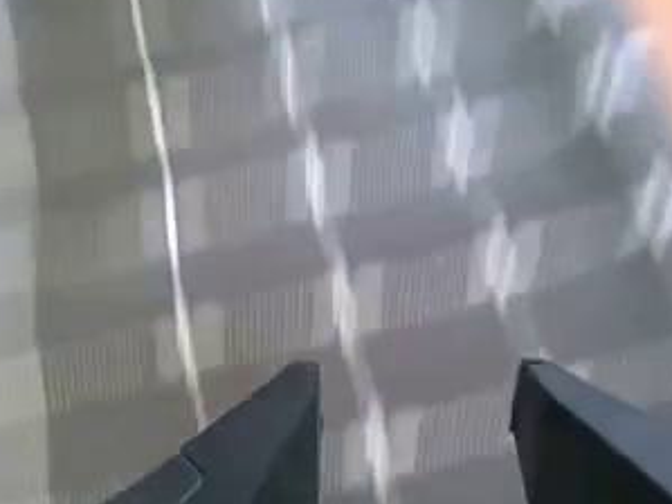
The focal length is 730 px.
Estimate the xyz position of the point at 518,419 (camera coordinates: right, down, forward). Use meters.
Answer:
(0.025, 0.023, 0.101)

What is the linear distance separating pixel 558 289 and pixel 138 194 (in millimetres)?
98

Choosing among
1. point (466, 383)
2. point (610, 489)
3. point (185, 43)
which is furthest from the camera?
point (185, 43)

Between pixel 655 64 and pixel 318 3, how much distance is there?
8.2cm

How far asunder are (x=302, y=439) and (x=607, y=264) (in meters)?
0.093

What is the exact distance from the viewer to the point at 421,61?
0.176m

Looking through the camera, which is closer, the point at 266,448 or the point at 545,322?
the point at 266,448

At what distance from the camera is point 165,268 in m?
0.164

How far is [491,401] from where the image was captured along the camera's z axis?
0.145 metres

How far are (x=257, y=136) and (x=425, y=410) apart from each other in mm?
75

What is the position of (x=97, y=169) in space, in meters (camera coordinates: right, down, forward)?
(-0.058, -0.020, 0.176)

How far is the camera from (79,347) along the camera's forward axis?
16.0 cm

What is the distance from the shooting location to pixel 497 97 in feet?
0.558

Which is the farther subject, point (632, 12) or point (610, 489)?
point (632, 12)

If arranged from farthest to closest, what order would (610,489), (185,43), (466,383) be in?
(185,43)
(466,383)
(610,489)

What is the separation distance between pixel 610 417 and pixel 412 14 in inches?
4.97

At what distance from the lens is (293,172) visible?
170 millimetres

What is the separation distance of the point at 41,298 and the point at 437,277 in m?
0.090

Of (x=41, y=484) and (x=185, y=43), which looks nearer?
(x=41, y=484)

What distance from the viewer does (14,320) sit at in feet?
0.538

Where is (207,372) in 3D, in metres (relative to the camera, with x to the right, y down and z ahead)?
(-0.027, 0.026, 0.154)

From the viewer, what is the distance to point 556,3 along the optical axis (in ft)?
0.583

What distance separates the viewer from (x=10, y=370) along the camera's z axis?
0.160 meters
